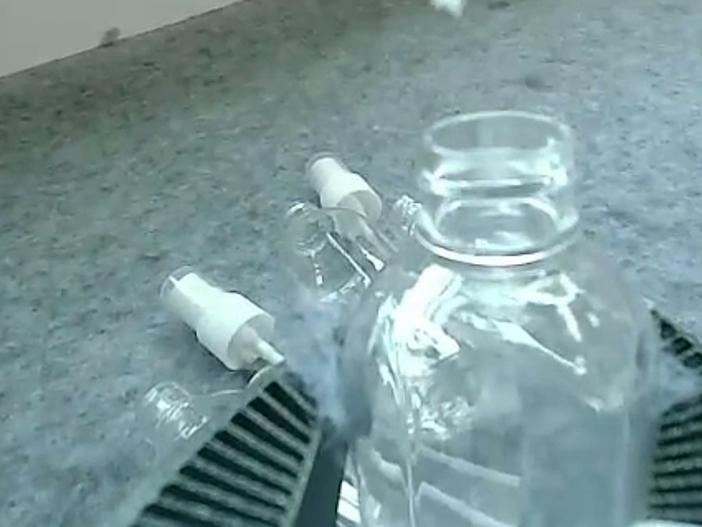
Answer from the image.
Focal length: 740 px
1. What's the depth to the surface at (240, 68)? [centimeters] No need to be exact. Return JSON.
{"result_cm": 44}
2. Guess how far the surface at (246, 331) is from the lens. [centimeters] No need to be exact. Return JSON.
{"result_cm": 26}
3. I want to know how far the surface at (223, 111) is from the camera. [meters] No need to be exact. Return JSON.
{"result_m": 0.41}
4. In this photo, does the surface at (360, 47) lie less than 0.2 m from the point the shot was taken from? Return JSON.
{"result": false}
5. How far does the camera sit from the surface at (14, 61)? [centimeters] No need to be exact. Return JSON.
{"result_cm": 45}
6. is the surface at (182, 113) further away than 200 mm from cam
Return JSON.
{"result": true}
